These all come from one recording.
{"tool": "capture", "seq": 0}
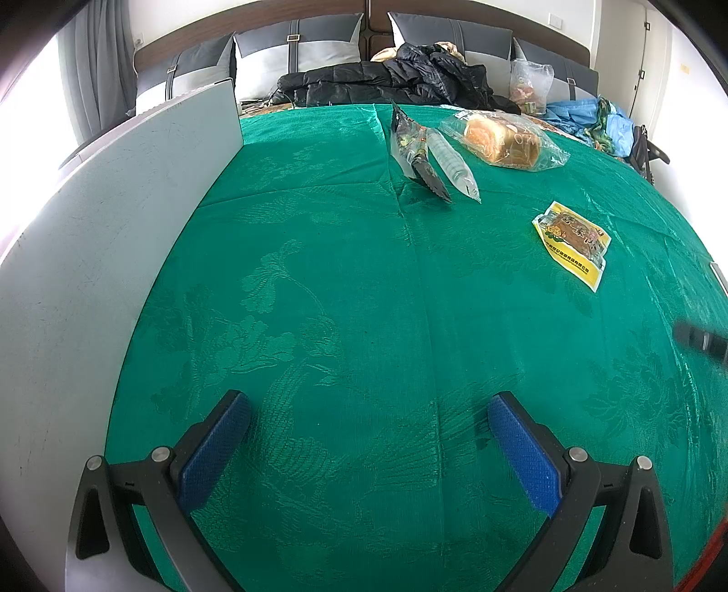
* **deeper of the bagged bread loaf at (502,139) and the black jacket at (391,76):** The black jacket
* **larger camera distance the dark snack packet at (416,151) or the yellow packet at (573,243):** The dark snack packet
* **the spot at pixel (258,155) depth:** 27 cm
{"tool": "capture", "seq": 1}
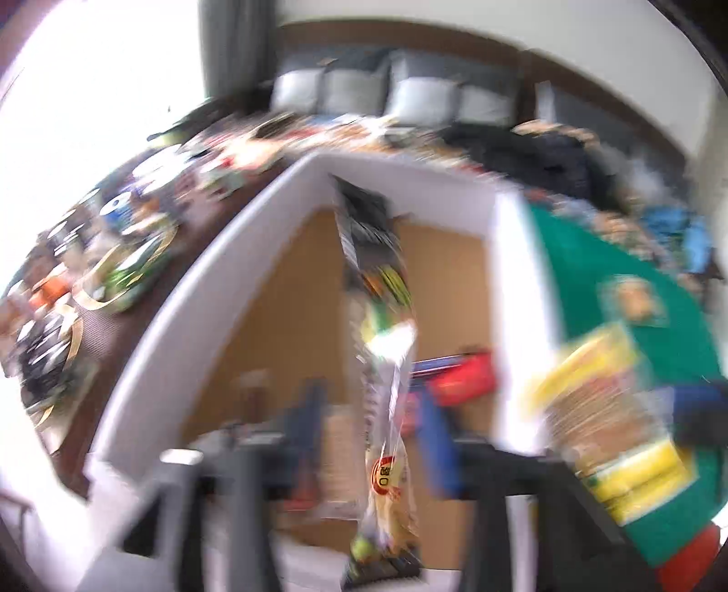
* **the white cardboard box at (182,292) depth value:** 20 cm
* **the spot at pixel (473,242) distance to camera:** 42 cm
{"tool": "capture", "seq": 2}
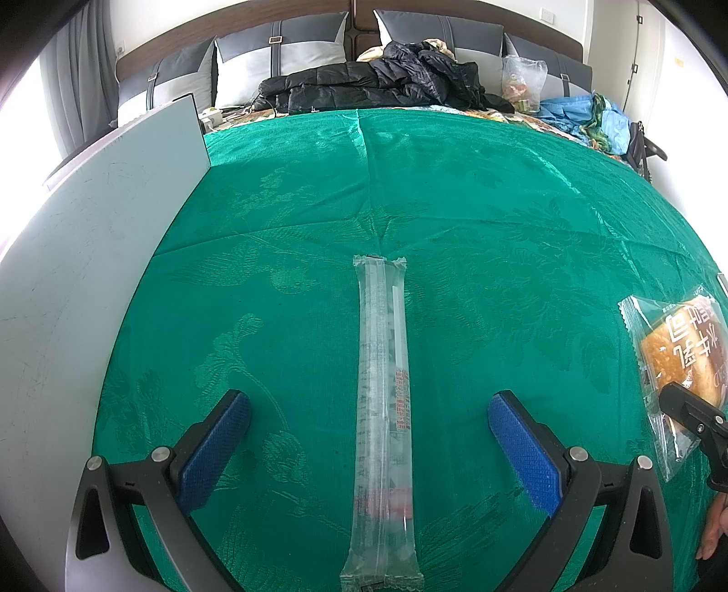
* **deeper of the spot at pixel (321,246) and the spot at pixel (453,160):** The spot at pixel (453,160)
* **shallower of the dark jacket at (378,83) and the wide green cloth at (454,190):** The wide green cloth
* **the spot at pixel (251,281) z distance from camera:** 15 cm
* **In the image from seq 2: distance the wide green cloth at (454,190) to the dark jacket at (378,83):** 77 cm
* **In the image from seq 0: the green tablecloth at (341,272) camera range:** 16 cm
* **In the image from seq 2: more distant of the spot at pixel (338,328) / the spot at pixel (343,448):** The spot at pixel (338,328)
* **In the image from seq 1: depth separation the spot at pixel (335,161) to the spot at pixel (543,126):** 43 cm
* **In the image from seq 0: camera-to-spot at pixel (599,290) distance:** 15 cm
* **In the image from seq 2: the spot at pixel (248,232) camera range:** 18 cm
